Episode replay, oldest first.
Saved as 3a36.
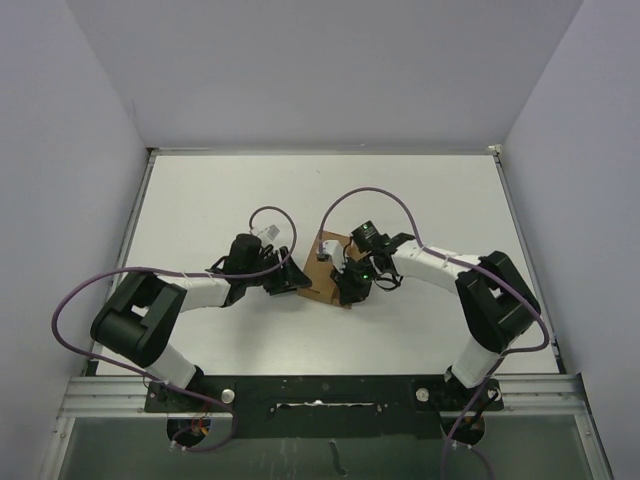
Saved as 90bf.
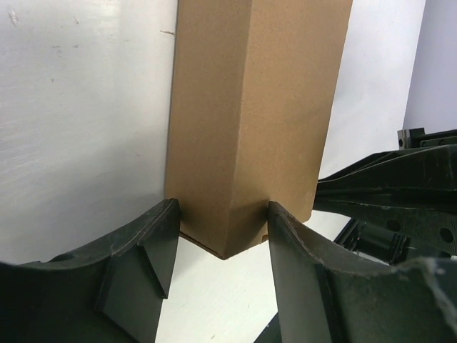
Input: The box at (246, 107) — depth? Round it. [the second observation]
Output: Approximately 12 centimetres.
